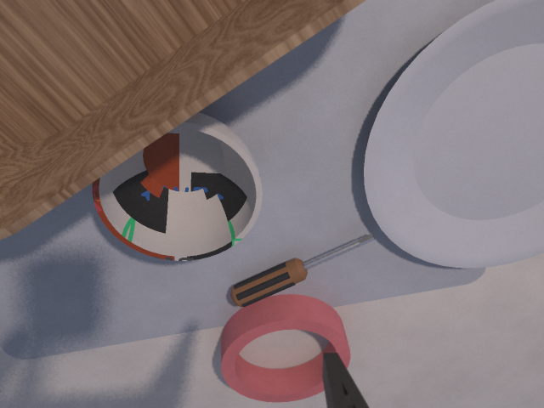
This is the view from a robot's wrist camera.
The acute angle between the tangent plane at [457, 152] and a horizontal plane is 0 degrees.
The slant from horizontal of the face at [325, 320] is 90 degrees.
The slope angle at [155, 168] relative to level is 0 degrees.
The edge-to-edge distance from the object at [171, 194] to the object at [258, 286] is 6.2 cm.
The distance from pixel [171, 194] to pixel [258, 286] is 8.7 cm.
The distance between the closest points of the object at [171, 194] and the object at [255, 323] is 8.7 cm.
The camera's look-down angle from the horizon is 55 degrees.
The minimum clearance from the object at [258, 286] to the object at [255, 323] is 1.0 cm.
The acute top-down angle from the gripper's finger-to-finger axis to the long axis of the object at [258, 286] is 27 degrees.
